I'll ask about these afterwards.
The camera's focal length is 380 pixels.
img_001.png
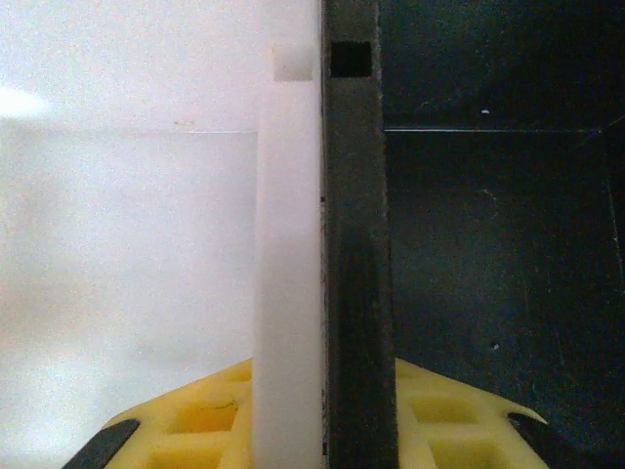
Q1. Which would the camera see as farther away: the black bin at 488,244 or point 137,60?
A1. the black bin at 488,244

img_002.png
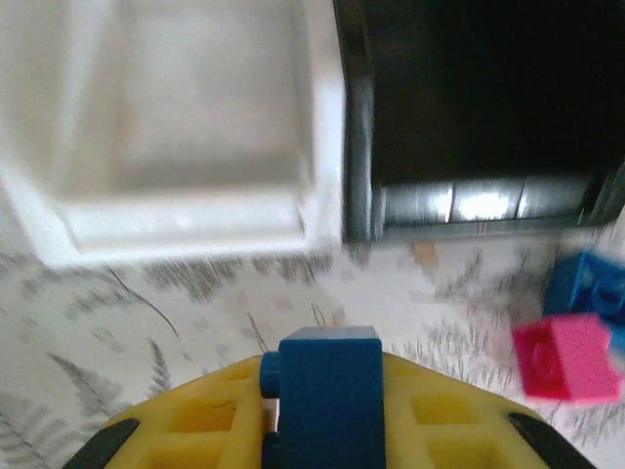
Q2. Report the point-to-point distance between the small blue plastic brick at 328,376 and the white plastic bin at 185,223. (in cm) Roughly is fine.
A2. 10cm

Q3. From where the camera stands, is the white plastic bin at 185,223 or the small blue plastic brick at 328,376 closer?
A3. the small blue plastic brick

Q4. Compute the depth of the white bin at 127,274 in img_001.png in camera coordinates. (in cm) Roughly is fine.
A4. 13cm

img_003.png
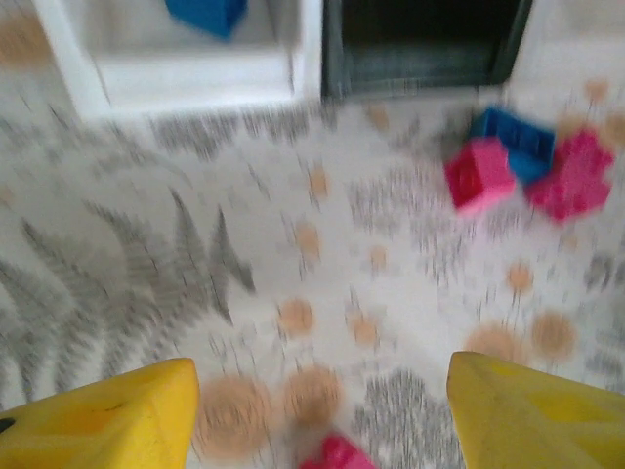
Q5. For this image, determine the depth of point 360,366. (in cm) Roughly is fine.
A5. 20cm

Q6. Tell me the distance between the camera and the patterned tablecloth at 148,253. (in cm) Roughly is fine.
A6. 20cm

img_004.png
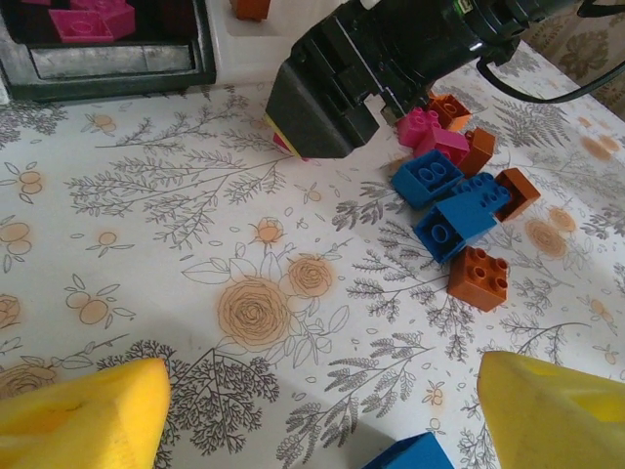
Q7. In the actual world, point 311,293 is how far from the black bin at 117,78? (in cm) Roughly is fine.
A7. 18cm

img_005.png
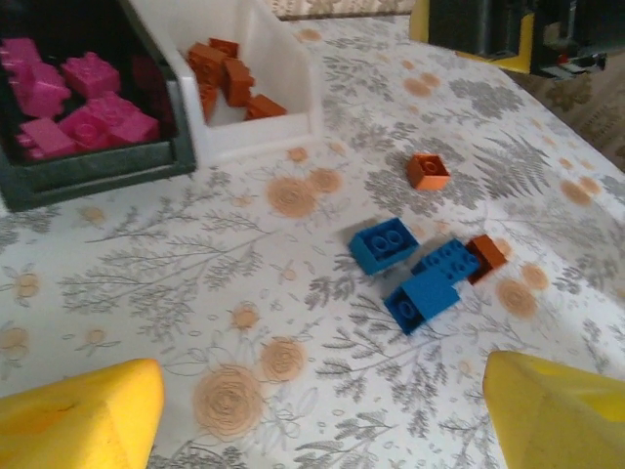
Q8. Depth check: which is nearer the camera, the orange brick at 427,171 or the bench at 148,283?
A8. the bench

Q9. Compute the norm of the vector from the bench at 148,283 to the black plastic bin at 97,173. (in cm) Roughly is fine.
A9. 8cm

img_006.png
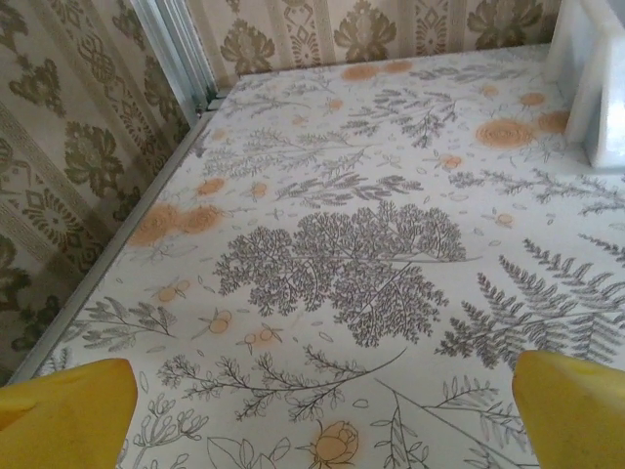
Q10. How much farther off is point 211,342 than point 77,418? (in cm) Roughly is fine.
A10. 14cm

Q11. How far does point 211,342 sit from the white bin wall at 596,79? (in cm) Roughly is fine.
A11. 27cm

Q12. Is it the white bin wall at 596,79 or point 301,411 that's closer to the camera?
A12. point 301,411

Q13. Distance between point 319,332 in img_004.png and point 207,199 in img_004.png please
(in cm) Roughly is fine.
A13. 11cm

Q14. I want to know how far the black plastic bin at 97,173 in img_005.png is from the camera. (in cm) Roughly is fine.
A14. 25cm

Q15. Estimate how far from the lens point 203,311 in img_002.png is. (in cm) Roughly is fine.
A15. 18cm

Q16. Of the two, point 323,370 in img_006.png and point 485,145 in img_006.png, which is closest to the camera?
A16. point 323,370 in img_006.png

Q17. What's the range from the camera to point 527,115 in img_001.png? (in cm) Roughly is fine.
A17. 15cm

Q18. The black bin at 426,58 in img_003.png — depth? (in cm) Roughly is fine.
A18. 21cm

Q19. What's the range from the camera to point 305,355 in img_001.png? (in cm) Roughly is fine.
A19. 5cm

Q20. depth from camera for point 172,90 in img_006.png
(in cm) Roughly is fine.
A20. 46cm

